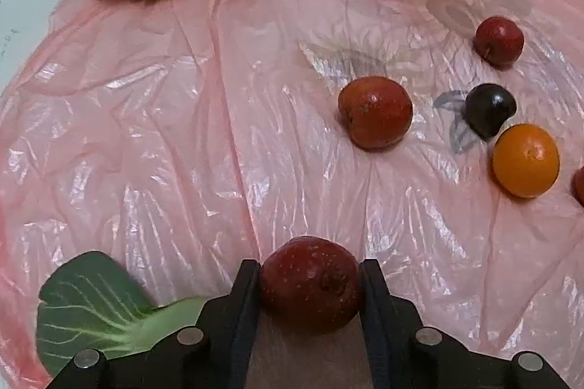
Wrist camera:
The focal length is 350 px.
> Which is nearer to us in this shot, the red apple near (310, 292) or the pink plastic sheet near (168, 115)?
The red apple
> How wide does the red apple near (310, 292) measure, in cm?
Around 3.0 centimetres
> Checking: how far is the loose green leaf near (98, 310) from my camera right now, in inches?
Around 4.3 inches
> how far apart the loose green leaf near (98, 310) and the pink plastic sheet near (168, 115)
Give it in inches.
Around 3.6 inches
